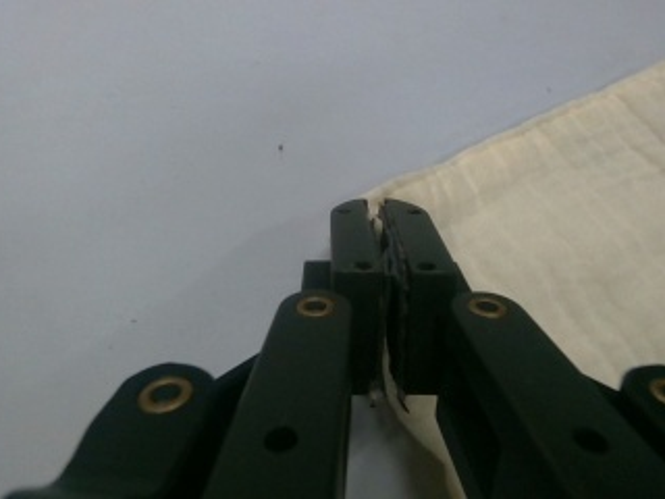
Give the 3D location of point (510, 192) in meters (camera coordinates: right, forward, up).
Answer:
(0.046, 0.116, 0.015)

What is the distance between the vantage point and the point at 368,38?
6.13 inches

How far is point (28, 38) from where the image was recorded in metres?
0.145

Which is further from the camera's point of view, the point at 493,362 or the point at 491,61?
the point at 491,61

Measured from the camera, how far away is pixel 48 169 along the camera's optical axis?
4.84 inches

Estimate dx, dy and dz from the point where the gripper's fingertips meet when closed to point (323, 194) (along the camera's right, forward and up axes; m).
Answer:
(-0.010, 0.017, 0.011)

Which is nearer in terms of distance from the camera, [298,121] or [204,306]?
[204,306]

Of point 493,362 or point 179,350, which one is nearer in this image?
point 493,362

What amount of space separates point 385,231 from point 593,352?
50 mm

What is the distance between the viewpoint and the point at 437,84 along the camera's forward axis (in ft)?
0.484

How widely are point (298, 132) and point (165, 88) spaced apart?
4.4 cm

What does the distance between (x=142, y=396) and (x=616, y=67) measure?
18.0cm

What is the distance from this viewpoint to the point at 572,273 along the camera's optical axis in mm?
100

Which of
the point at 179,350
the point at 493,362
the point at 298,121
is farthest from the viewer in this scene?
the point at 298,121

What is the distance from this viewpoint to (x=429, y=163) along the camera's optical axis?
13.0 centimetres

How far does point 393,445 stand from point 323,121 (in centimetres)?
9.3

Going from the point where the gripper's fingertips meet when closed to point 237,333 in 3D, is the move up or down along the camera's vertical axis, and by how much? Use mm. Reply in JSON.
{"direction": "down", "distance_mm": 24}

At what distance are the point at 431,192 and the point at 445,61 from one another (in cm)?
6.5

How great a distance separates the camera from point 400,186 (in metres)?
0.122

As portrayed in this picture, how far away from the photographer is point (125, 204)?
0.119 m

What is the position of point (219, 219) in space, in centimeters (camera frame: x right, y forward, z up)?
(-3.0, 11.9, 0.8)

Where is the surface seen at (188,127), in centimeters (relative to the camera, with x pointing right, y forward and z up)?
(-4.2, 13.3, 3.6)

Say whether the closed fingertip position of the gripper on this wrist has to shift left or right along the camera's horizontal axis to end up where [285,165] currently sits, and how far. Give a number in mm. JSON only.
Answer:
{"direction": "left", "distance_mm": 21}

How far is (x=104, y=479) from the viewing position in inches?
1.95

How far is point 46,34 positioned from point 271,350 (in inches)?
5.63

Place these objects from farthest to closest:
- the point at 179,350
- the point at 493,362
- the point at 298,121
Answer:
the point at 298,121, the point at 179,350, the point at 493,362

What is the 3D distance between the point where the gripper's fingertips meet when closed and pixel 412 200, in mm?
15
